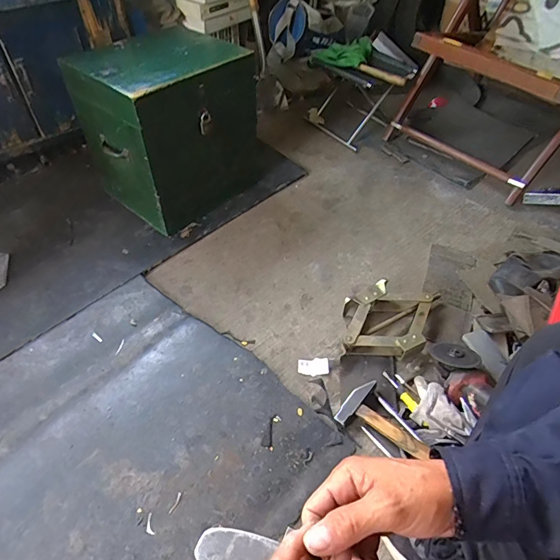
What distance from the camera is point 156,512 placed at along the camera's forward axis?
2.100 ft

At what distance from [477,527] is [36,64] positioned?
1.24 m

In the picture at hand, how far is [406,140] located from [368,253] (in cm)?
42.6

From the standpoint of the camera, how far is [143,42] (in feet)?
2.99

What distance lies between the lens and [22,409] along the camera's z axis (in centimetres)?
73.6

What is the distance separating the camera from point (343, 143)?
1.28 metres

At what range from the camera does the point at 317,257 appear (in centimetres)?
104.0

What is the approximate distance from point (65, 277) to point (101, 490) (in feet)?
1.62

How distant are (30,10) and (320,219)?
832 mm

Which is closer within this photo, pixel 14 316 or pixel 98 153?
pixel 14 316

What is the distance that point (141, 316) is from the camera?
891 millimetres

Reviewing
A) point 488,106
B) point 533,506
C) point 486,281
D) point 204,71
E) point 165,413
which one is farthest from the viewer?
point 488,106

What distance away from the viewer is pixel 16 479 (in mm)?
654

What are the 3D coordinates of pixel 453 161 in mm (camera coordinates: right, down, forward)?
(496, -339, 1145)

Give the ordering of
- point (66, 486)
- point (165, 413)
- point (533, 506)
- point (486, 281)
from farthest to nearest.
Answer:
1. point (486, 281)
2. point (165, 413)
3. point (66, 486)
4. point (533, 506)

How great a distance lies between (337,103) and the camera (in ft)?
4.46

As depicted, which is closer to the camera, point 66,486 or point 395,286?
point 66,486

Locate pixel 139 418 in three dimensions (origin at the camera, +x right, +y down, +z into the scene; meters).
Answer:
(-0.259, 0.256, 0.740)

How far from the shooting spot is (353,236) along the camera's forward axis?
1.09 metres

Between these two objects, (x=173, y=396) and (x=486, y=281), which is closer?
(x=173, y=396)

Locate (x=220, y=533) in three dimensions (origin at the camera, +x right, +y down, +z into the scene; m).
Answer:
(-0.051, 0.219, 0.345)

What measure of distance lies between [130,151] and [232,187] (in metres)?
0.30

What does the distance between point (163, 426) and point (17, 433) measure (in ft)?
0.82
